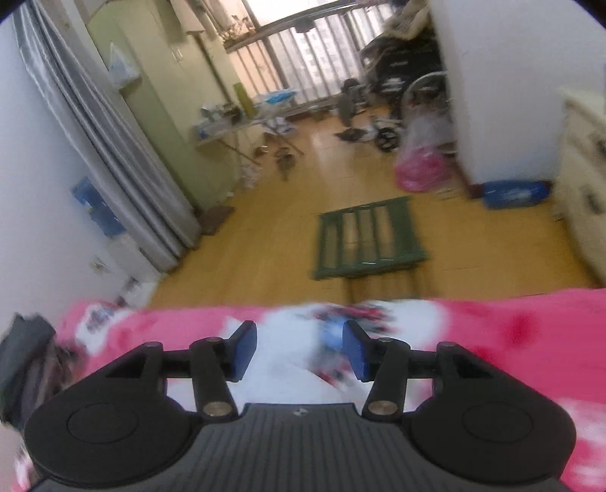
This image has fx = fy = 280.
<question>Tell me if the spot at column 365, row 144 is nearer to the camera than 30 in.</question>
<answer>No.</answer>
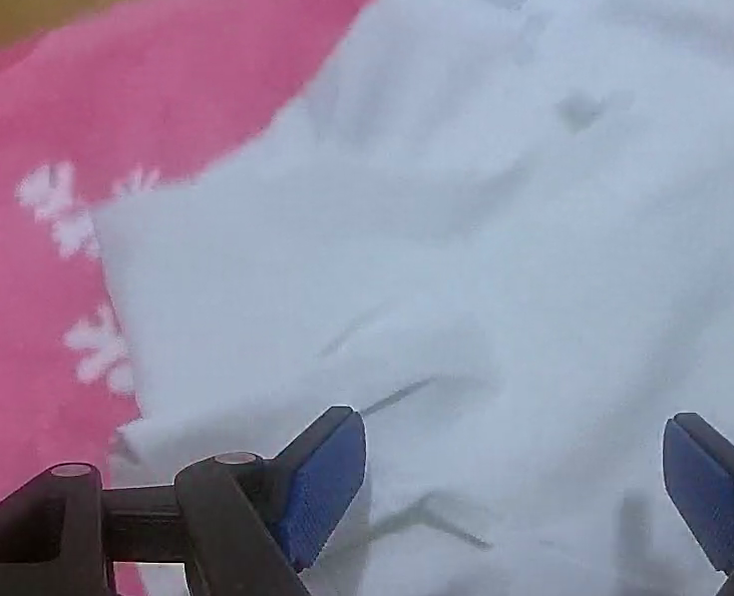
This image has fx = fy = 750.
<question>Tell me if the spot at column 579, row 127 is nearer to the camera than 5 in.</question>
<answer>No.</answer>
